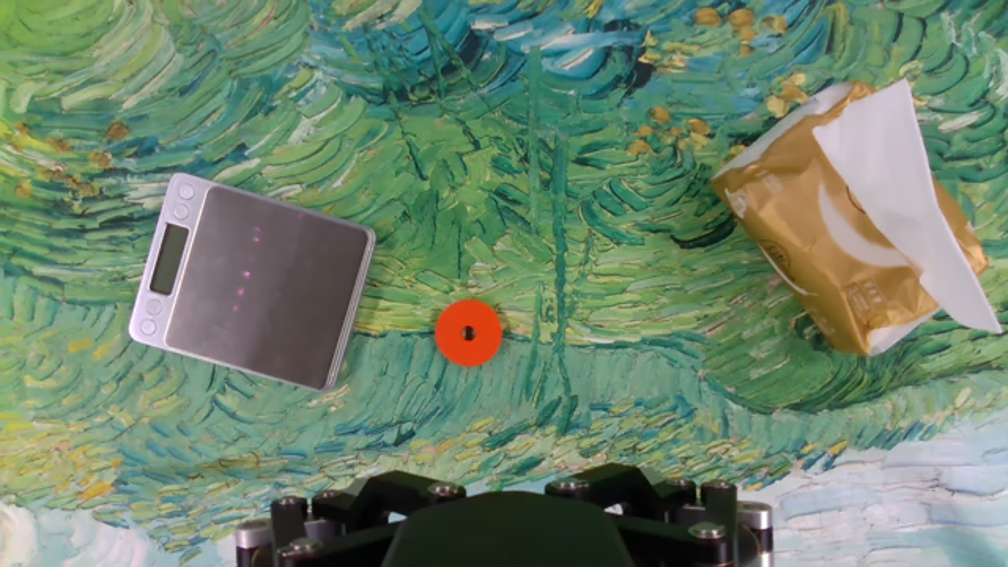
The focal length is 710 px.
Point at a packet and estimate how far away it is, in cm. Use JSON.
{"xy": [859, 229], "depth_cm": 37.8}
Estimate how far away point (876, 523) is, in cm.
44.4
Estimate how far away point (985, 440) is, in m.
0.443
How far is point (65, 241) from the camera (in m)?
0.431
